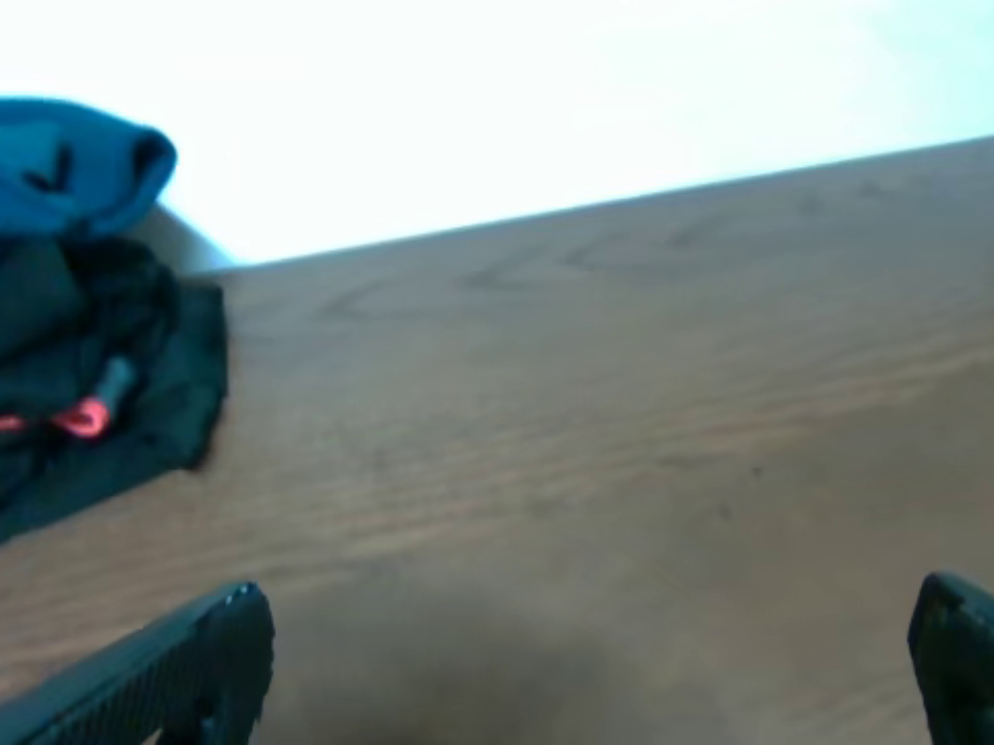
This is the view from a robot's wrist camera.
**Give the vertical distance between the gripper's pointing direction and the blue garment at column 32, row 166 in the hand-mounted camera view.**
Up by 1.9 cm

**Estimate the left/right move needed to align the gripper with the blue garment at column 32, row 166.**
Left by 27.3 cm

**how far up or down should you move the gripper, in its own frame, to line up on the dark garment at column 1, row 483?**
Down by 12.0 cm

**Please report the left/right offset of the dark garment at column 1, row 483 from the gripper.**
Left by 28.4 cm

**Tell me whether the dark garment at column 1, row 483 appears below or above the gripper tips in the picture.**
Above

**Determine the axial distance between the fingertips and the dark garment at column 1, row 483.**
19.8 cm

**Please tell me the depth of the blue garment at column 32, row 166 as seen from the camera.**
33.1 cm

